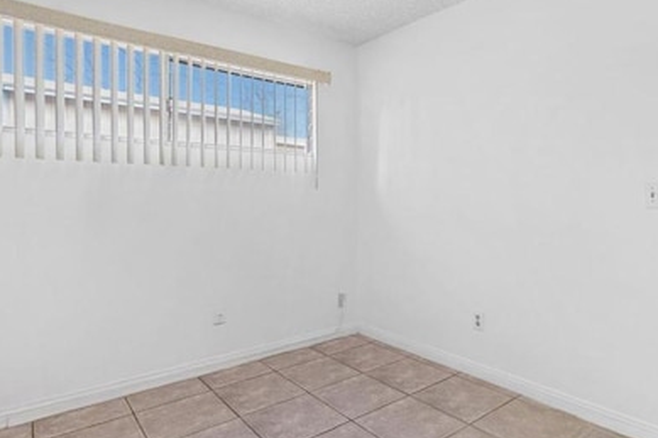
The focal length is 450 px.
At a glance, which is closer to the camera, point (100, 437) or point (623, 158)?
point (623, 158)

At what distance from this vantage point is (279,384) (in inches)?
117

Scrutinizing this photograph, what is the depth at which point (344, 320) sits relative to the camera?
390 cm

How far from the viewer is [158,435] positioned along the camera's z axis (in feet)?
8.05

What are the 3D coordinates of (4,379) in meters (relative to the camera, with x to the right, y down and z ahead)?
(-1.63, 0.82, 2.68)

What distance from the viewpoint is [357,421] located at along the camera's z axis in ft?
7.94

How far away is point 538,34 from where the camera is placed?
7.89 feet

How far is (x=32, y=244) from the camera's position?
107 inches

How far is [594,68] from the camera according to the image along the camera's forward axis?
2143 mm

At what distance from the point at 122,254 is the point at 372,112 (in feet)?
6.80

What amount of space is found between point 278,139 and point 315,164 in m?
0.37

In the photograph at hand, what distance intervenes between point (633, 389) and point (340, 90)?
2.98 metres

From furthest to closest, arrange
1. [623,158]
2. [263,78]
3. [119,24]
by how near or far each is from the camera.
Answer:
[263,78]
[119,24]
[623,158]

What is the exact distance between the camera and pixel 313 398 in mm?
2749

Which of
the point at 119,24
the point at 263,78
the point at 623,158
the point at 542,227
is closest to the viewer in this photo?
the point at 623,158

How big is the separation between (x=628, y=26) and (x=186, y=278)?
2.98 metres

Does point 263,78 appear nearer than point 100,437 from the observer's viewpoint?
No

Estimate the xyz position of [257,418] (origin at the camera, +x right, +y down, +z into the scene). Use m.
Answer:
(-0.35, 1.06, 2.56)

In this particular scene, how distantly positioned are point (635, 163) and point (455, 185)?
46.0 inches

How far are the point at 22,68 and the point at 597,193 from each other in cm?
312

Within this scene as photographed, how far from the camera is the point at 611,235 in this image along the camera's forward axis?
2.11 m

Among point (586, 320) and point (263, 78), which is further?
point (263, 78)

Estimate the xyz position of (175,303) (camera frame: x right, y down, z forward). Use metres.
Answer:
(-0.95, 0.54, 3.14)
